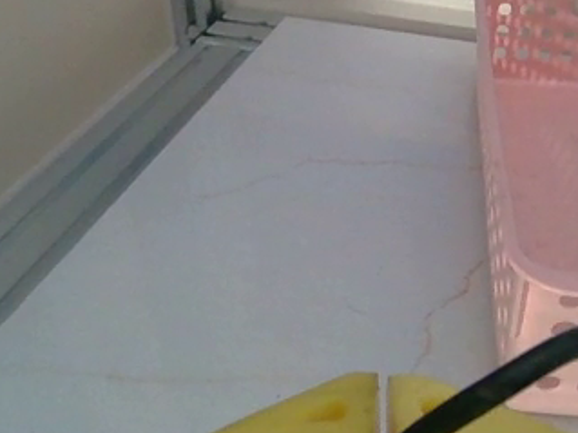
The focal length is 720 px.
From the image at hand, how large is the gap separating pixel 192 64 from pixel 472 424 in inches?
19.82

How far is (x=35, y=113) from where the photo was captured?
0.484 metres

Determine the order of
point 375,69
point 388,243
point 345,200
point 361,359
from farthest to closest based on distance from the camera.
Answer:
point 375,69, point 345,200, point 388,243, point 361,359

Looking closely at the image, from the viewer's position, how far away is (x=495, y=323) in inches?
11.50

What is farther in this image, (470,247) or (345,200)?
(345,200)

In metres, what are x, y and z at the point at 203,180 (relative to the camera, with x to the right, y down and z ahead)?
(-0.046, -0.021, 0.405)

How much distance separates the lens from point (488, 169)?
0.308 metres

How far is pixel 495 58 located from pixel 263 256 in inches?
8.72

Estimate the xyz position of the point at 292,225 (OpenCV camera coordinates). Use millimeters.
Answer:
(3, 4, 370)

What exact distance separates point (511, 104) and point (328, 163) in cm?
13.1

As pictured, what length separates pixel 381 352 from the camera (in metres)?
0.305

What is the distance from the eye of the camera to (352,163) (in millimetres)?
409

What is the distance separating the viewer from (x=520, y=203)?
36.8 centimetres

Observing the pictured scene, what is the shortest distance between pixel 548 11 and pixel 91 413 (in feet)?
1.146

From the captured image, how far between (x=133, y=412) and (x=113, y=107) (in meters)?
0.284

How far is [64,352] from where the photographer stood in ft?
1.042

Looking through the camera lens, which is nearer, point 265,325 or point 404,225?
point 265,325

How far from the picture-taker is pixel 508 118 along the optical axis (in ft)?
1.412

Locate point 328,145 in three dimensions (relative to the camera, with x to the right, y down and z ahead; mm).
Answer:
(24, -42, 424)

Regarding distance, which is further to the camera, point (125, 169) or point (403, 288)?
point (125, 169)

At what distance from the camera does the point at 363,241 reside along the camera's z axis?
1.176 feet

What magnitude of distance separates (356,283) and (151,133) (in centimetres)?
19.7

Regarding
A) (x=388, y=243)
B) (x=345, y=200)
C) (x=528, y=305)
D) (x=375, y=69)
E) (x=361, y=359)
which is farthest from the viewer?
(x=375, y=69)
